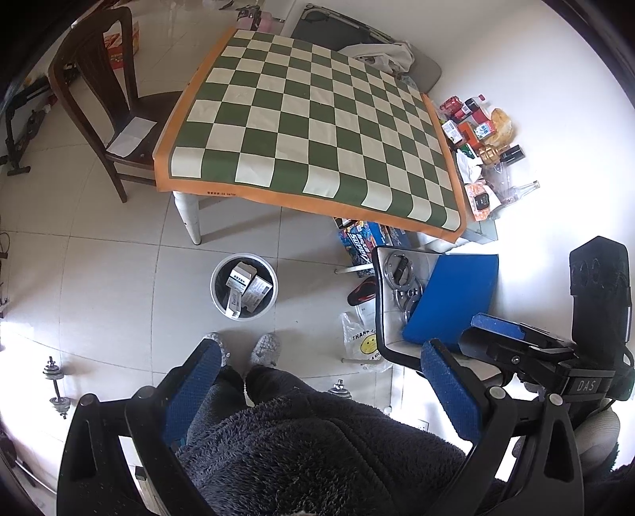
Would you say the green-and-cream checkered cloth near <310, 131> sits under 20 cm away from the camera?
no
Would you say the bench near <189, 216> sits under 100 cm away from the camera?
yes
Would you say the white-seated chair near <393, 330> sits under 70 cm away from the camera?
no
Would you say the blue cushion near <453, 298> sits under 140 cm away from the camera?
yes
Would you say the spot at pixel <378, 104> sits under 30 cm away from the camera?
no
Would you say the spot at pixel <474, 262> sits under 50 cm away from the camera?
no
